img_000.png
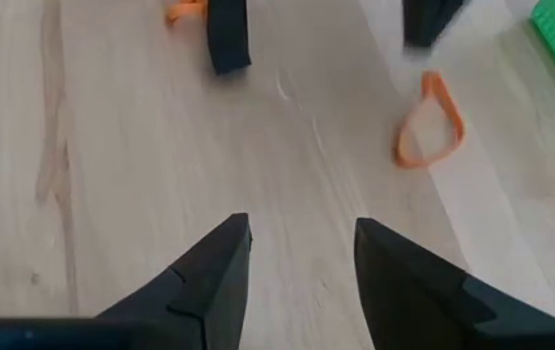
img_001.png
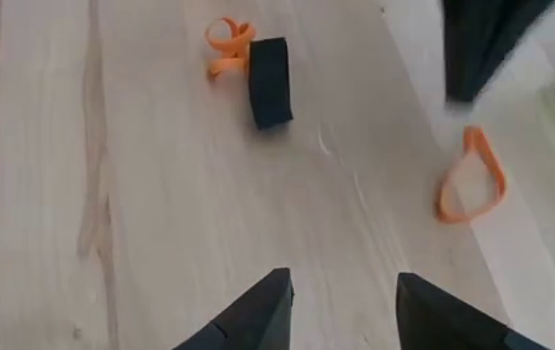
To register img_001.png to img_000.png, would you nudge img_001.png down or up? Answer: up
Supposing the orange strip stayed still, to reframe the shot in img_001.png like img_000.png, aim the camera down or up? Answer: down
